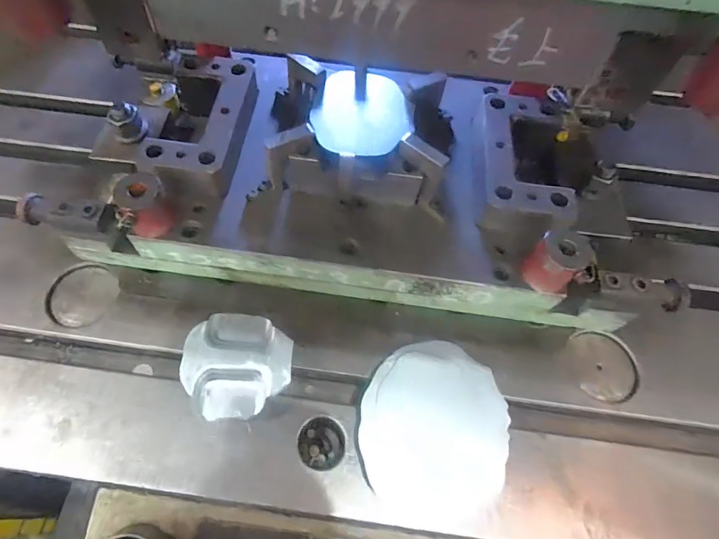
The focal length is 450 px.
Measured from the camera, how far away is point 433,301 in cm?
56.7

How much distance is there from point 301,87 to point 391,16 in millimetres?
302

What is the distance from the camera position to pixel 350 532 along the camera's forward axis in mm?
536

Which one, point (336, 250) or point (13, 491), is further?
point (13, 491)

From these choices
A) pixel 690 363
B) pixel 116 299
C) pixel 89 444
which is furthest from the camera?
pixel 690 363

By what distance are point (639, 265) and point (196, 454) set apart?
62.4 cm

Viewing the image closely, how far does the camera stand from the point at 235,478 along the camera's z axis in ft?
1.579

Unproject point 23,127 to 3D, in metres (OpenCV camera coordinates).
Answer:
(-0.502, -0.212, 0.628)

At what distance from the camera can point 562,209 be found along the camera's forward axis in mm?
514

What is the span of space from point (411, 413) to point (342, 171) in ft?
0.903

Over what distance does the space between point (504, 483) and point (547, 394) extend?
117mm

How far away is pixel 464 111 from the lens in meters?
0.634

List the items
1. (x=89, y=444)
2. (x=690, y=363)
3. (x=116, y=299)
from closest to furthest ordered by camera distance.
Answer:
(x=89, y=444) → (x=116, y=299) → (x=690, y=363)

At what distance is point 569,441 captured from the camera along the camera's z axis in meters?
0.539

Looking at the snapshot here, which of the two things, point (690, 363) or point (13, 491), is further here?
point (13, 491)

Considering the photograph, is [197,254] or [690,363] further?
[690,363]

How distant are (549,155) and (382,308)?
0.311 m

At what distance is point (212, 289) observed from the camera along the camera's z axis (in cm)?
58.3

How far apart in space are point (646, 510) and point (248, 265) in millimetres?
498

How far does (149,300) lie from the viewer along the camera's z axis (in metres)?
0.562

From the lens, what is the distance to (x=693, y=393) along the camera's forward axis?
56.8 cm

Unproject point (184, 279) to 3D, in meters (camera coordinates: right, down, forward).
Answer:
(-0.229, 0.013, 0.575)

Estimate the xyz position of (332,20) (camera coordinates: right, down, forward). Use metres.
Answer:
(-0.017, -0.155, 0.271)
